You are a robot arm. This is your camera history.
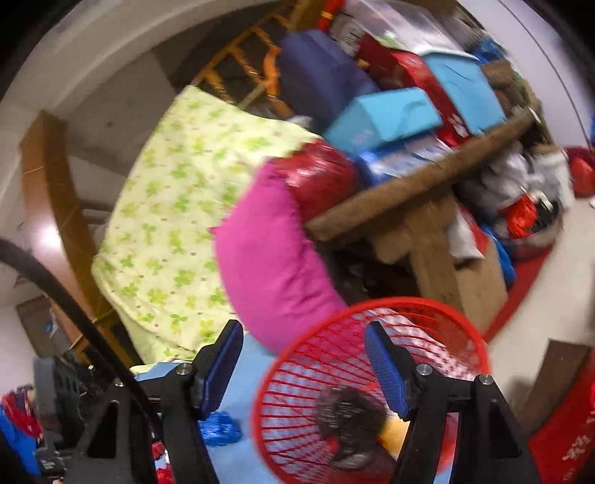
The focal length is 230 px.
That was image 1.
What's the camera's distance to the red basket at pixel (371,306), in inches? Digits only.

11.1

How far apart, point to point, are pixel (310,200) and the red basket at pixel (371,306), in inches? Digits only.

9.0

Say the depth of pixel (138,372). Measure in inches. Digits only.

30.5

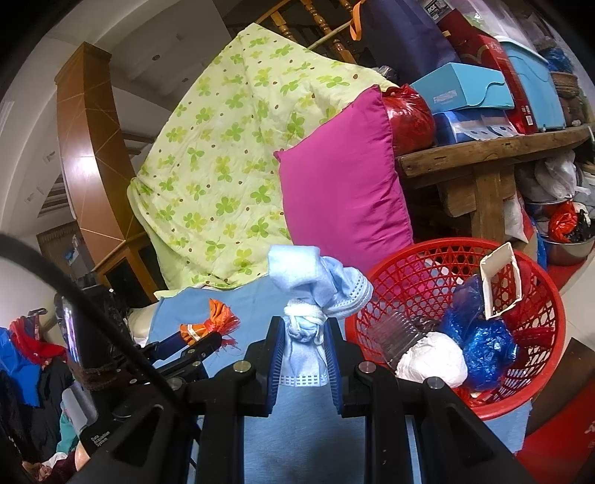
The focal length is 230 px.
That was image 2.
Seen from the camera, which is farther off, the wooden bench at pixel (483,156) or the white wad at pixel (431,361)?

wooden bench

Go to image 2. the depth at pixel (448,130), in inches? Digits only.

14.4

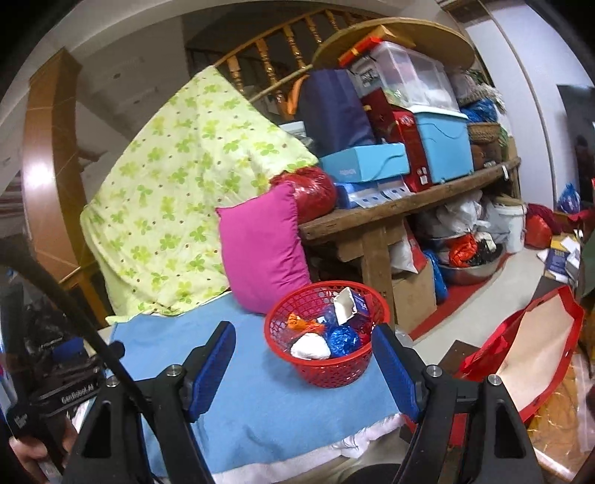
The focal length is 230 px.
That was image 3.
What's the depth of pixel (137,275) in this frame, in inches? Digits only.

40.2

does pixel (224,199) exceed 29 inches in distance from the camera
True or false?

True

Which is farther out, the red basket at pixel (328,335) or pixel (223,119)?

pixel (223,119)

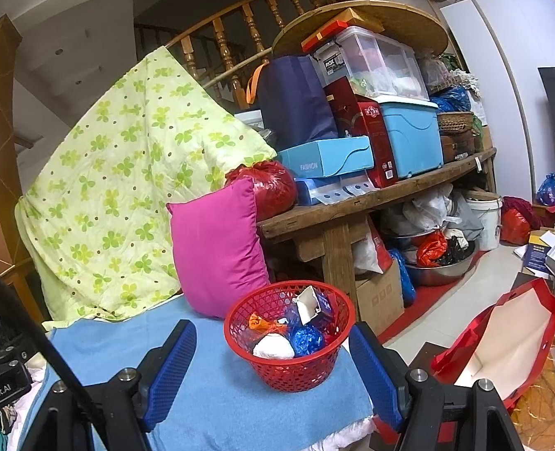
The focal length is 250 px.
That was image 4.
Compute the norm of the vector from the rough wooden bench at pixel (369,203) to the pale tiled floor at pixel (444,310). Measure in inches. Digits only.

28.6

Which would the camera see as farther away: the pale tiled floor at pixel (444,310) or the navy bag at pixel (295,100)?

pale tiled floor

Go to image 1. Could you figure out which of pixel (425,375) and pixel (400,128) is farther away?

pixel (400,128)

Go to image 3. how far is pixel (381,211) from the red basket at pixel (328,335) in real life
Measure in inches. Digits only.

16.9

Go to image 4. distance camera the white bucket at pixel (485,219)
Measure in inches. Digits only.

47.8

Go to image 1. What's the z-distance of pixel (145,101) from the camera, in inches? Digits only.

70.3

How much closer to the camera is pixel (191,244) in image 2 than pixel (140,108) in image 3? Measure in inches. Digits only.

47.9

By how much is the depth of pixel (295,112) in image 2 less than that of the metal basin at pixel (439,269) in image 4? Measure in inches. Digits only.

17.7

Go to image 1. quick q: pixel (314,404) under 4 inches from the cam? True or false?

False

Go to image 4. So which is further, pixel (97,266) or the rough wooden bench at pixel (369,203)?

pixel (97,266)

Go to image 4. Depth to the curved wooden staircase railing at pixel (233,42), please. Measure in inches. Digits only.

119.0

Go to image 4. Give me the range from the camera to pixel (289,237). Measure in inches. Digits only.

27.3

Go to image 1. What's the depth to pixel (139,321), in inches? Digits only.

36.9

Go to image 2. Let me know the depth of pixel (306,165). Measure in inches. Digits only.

16.8

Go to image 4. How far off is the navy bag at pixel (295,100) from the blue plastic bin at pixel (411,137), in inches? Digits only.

19.5

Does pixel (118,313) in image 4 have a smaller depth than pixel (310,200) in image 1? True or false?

False

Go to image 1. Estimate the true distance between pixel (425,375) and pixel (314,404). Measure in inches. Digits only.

9.2

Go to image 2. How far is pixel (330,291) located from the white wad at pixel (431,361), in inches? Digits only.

4.6

